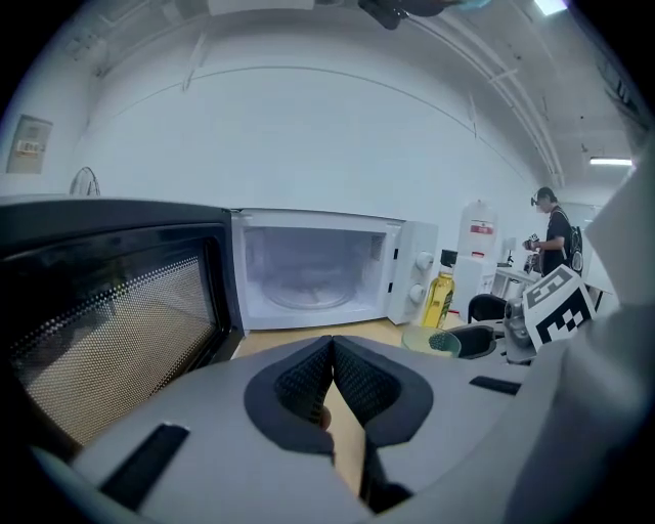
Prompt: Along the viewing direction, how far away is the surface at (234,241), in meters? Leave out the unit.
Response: 0.234

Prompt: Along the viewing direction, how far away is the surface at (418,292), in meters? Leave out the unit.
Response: 0.305

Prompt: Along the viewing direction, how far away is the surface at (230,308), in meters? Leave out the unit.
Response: 0.220

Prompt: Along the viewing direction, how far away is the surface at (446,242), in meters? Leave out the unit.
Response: 1.126

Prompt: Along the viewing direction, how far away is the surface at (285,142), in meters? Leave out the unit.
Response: 0.760

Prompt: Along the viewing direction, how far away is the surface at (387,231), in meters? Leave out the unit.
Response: 0.301

